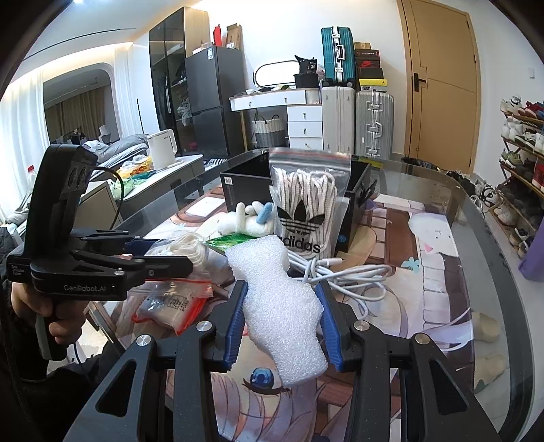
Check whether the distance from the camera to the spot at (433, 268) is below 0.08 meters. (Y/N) N
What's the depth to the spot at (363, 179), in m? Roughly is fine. 0.23
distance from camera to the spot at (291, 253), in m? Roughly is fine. 0.19
